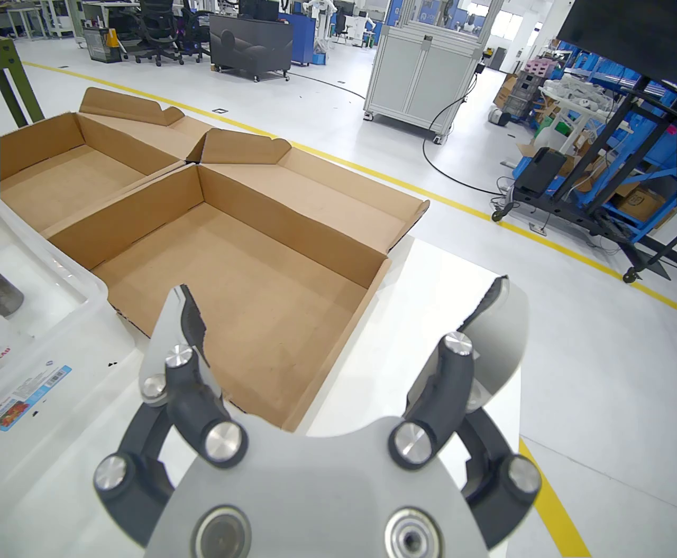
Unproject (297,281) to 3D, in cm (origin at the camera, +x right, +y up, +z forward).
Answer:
(-4.5, -1.9, 34.9)

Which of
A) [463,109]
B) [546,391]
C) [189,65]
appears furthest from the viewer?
[463,109]

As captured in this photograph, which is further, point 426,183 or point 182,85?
point 182,85

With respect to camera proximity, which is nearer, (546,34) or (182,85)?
(182,85)

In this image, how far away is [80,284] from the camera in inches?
8.28

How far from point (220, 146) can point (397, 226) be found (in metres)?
0.32

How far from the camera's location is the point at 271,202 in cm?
35.7

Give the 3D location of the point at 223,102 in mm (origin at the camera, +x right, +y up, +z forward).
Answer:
(-1062, 1655, 2466)

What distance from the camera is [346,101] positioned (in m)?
3.14

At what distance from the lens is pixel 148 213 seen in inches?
13.75

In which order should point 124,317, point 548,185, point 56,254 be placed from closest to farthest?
point 56,254 < point 124,317 < point 548,185

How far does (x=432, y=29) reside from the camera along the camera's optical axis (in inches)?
82.75

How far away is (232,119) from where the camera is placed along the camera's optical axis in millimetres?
2197

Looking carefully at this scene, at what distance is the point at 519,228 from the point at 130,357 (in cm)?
212.9

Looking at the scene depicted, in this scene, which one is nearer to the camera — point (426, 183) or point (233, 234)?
point (233, 234)

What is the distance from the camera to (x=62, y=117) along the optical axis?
0.44 m

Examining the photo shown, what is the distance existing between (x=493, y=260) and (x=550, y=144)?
1228mm

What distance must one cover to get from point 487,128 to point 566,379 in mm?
3394

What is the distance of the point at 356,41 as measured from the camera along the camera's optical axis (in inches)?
249.14

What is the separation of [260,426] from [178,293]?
0.07 meters

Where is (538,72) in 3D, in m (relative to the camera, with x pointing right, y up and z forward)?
(2.630, 2.457, 2.879)

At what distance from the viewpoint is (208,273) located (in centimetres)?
33.6

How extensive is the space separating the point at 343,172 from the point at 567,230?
2.15 m
